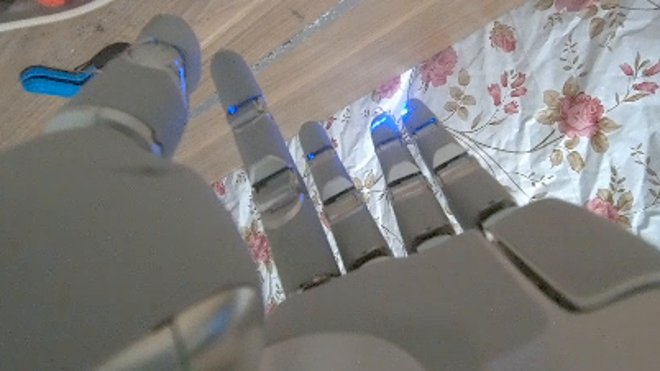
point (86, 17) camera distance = 10 inches
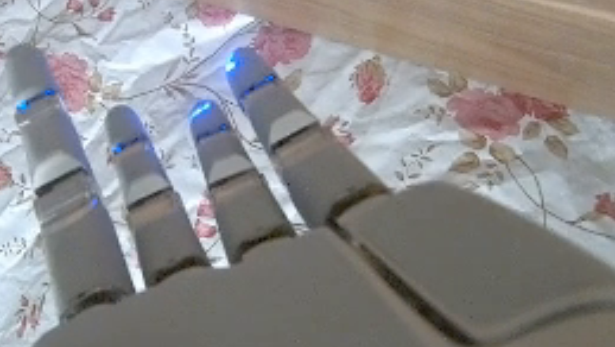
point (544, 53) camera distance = 18 inches
